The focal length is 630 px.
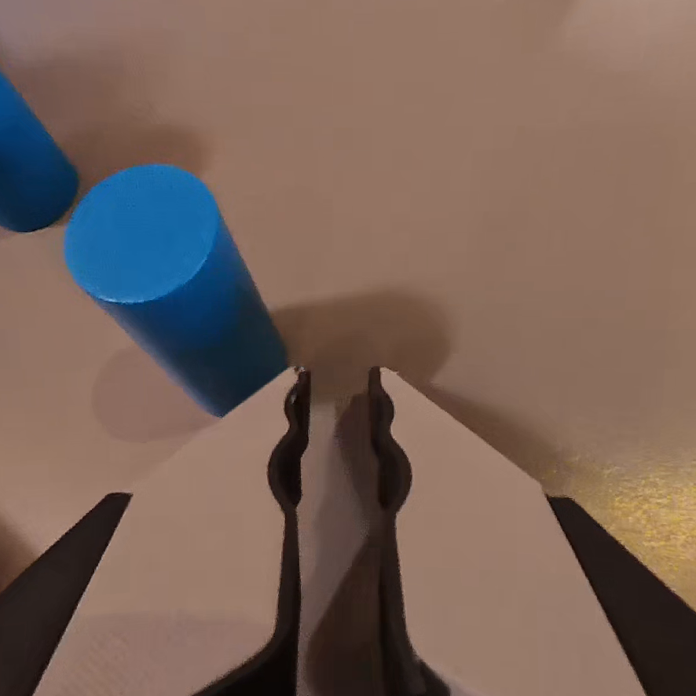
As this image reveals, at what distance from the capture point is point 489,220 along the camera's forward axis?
18.2cm

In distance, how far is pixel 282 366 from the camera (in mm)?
163

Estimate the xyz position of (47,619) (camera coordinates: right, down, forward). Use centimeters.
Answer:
(-3.6, 3.3, 7.1)

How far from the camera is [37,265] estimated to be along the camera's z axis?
19.3cm

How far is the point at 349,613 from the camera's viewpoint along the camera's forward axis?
0.140 m

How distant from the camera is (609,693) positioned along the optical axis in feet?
0.207

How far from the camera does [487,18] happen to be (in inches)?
8.35

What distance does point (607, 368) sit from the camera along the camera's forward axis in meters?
0.159

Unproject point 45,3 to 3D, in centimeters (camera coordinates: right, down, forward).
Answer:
(-10.6, -11.7, 24.0)

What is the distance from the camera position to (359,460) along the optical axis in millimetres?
156

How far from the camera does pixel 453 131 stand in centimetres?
19.6

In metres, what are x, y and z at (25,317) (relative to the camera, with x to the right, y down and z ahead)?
(-0.094, -0.007, 0.186)
